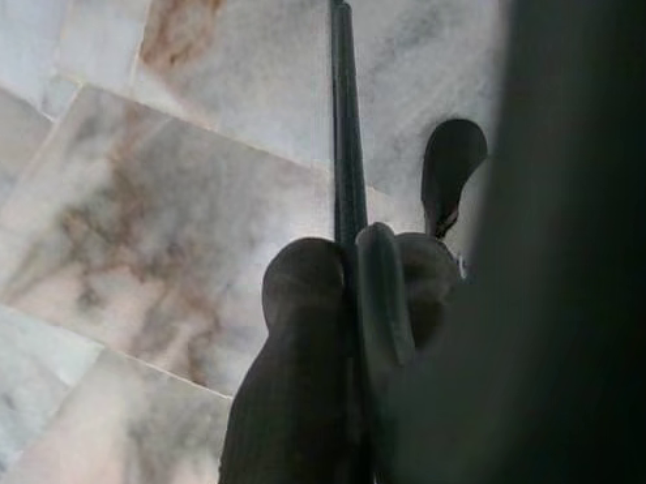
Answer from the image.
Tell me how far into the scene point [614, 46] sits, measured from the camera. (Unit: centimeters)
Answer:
About 7 cm
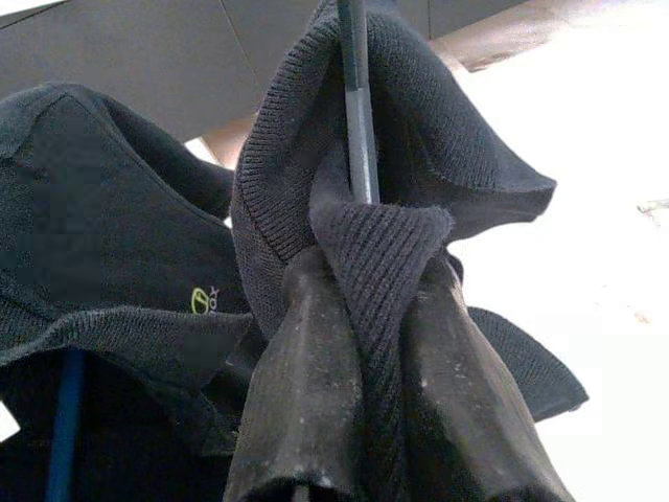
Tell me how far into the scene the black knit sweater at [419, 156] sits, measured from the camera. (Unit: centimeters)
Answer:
About 11 cm
